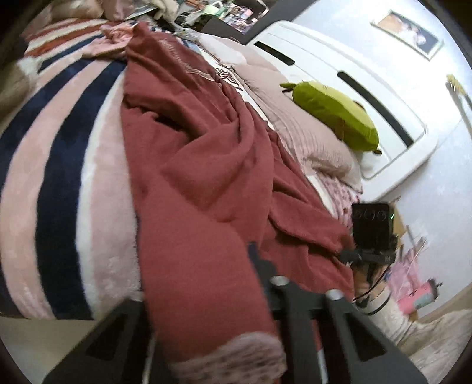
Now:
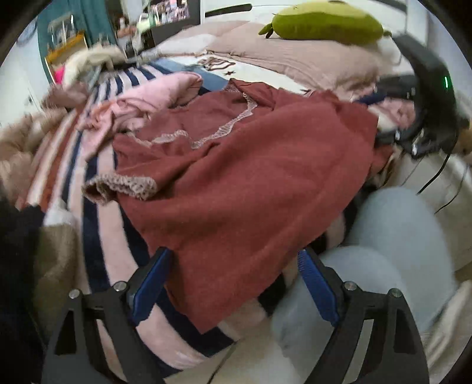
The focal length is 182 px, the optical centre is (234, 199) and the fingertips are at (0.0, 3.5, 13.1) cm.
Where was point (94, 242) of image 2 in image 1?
[34, 112]
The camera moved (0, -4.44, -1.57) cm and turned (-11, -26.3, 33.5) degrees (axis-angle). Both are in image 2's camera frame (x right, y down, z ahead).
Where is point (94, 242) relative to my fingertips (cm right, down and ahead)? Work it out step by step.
In image 1: (34, 112)
Lens distortion: too large to triangulate
Estimated depth ~ 16.2 cm
Right of the camera ~ -16.5 cm
Down from the camera ~ 5.0 cm
From the fingertips = (right, down, depth) - fingertips = (-16.5, 5.0, 16.2) - (0.0, 3.5, 13.1) = (-16.5, 1.5, 3.1) cm
Between the fingers? no
